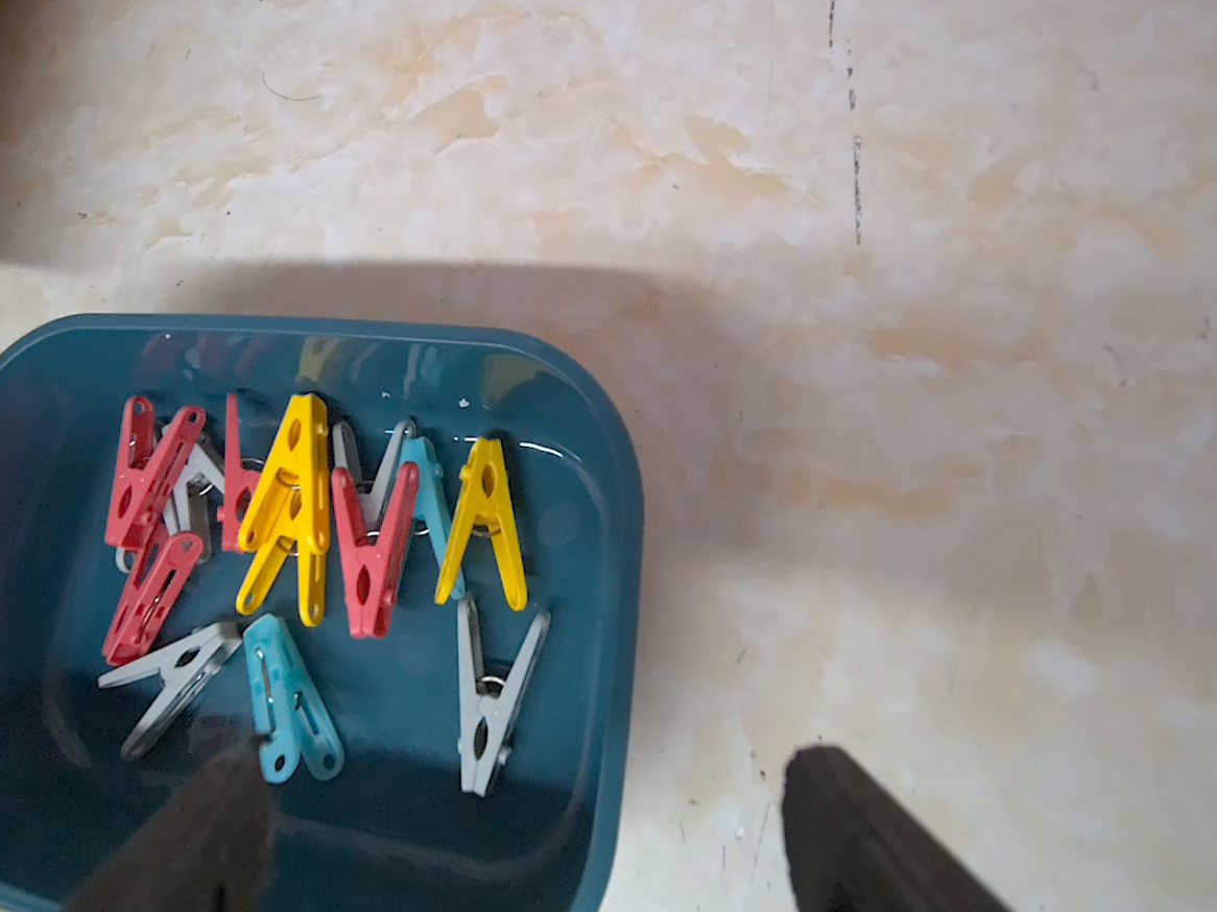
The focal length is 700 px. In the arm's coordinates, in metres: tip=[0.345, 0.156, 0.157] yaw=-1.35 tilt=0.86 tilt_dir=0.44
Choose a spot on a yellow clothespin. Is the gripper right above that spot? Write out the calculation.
Yellow clothespin: at (283, 526)
Going straight down, the gripper lands at: (596, 764)
Gap right in the image: about -0.117 m
Gap up in the image: about 0.067 m
Image right, in the arm's axes = (cos(yaw), sin(yaw)) = (cos(-1.35), sin(-1.35)) = (0.219, -0.976)
Image up, in the arm's axes = (-sin(yaw), cos(yaw)) = (0.976, 0.219)
Move = gap right * image right + gap up * image up = -0.117 * (0.219, -0.976) + 0.067 * (0.976, 0.219) = (0.040, 0.129) m
New position = tip + move = (0.345, 0.156) + (0.040, 0.129) = (0.385, 0.285) m
Length of the move = sqrt(0.040^2 + 0.129^2) = 0.135 m
Lined up (within 0.02 m)? 0.135 >= 0.02, so no
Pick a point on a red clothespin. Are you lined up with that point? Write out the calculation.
Red clothespin: at (374, 565)
Going straight down, the gripper lands at: (596, 764)
Gap right in the image: about -0.077 m
Gap up in the image: about 0.052 m
Image right, in the arm's axes = (cos(yaw), sin(yaw)) = (cos(-1.35), sin(-1.35)) = (0.219, -0.976)
Image up, in the arm's axes = (-sin(yaw), cos(yaw)) = (0.976, 0.219)
Move = gap right * image right + gap up * image up = -0.077 * (0.219, -0.976) + 0.052 * (0.976, 0.219) = (0.034, 0.087) m
New position = tip + move = (0.345, 0.156) + (0.034, 0.087) = (0.379, 0.243) m
Length of the move = sqrt(0.034^2 + 0.087^2) = 0.093 m
Lined up (within 0.02 m)? 0.093 >= 0.02, so no
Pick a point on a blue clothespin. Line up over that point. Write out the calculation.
Blue clothespin: at (290, 717)
Going straight down, the gripper lands at: (596, 764)
Gap right in the image: about -0.110 m
Gap up in the image: about 0.007 m
Image right, in the arm's axes = (cos(yaw), sin(yaw)) = (cos(-1.35), sin(-1.35)) = (0.219, -0.976)
Image up, in the arm's axes = (-sin(yaw), cos(yaw)) = (0.976, 0.219)
Move = gap right * image right + gap up * image up = -0.110 * (0.219, -0.976) + 0.007 * (0.976, 0.219) = (-0.017, 0.109) m
New position = tip + move = (0.345, 0.156) + (-0.017, 0.109) = (0.328, 0.265) m
Length of the move = sqrt((-0.017)^2 + 0.109^2) = 0.110 m
Lined up to begin with (within 0.02 m)? 0.110 >= 0.02, so no
